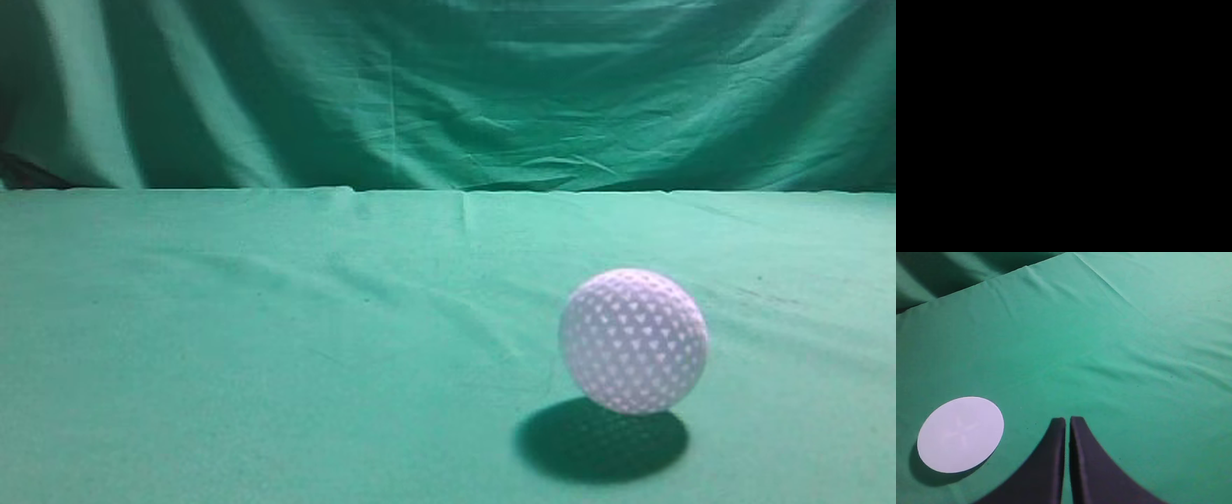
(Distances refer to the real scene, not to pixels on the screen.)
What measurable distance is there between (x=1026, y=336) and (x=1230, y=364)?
345 millimetres

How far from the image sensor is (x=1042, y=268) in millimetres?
658

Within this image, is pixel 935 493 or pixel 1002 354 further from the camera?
pixel 1002 354

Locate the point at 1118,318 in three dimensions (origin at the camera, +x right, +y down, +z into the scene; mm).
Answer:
(103, -99, 497)

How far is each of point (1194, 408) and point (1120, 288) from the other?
1.019ft

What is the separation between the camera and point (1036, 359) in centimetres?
45.6

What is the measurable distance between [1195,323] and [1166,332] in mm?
54

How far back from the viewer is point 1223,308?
1.550 feet

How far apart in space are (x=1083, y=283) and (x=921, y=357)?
37.2 centimetres

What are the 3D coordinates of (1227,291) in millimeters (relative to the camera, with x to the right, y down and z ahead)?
(314, -149, 500)

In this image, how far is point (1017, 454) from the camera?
0.347 metres

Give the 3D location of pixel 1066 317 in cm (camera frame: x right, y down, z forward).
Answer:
(0.5, -10.4, 52.0)

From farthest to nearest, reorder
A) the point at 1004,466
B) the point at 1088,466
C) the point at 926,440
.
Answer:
the point at 926,440
the point at 1004,466
the point at 1088,466

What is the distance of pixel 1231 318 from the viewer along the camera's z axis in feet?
1.483

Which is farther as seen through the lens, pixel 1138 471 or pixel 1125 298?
pixel 1125 298

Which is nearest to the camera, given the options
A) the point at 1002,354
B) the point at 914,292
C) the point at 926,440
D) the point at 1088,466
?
the point at 1088,466

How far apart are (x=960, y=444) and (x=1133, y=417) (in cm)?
24.3

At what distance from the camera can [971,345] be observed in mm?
505

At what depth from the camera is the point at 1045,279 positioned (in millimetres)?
623

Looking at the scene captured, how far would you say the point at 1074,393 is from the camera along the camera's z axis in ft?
1.304

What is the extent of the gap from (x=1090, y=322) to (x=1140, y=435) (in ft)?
0.804

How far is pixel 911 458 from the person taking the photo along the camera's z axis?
0.363 m

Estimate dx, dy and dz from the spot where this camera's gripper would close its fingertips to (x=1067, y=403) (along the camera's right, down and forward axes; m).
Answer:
(0.004, 0.019, 0.268)

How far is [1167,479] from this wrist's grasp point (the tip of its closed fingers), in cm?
23.7

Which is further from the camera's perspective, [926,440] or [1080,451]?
[926,440]

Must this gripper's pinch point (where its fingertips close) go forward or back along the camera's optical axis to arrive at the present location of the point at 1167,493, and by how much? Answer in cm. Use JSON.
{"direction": "forward", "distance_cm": 17.2}

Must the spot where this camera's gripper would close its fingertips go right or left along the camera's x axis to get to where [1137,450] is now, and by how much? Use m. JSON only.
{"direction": "right", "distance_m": 0.090}
